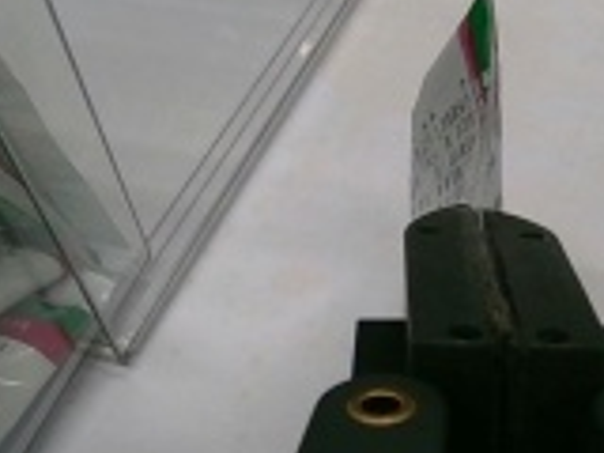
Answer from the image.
Operator: Is the box wall at (62,84) farther from the camera than point (201,356), or is it the other way around?
[1] point (201,356) [2] the box wall at (62,84)
Robot: 1
Operator: Is point (575,386) farther from the camera than point (296,417), or is it the other way around?
[1] point (296,417) [2] point (575,386)
Robot: 1
Operator: Is point (164,194) farther from the camera than point (81,156), or is it the other way around?
[1] point (164,194) [2] point (81,156)
Robot: 1
Operator: Is point (145,292) farther from the camera than point (66,232), or is it the other way around?
[1] point (66,232) [2] point (145,292)
Robot: 2
Operator: How far is point (145,292) to the box wall at (62,84)?
[1] 97 millimeters [2] 59 millimeters
Robot: 2
